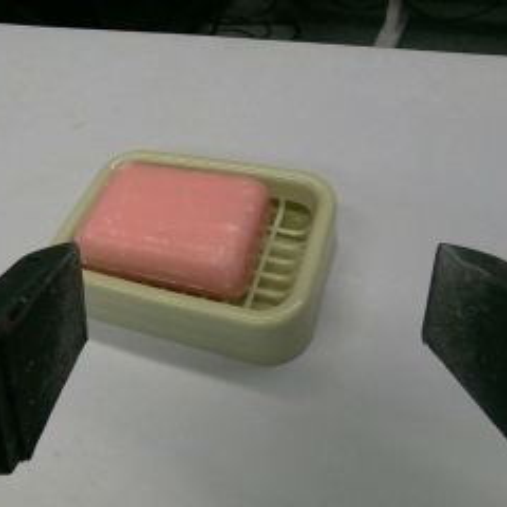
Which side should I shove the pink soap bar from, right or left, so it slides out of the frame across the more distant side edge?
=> left
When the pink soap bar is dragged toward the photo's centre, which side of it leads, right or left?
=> right
